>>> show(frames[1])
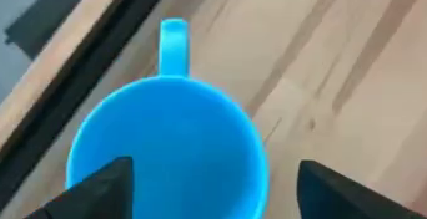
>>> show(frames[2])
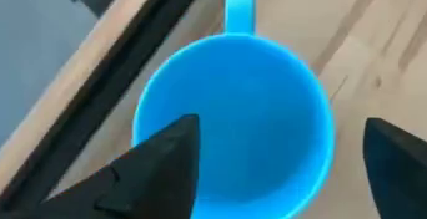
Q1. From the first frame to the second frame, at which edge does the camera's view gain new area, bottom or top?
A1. Bottom.

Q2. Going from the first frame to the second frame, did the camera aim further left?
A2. Yes.

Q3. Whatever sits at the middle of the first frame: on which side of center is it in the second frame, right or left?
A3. Right.

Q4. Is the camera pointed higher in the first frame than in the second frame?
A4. Yes.

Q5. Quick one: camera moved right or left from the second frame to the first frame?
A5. Right.

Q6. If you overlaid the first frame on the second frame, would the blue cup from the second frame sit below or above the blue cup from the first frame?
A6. Above.

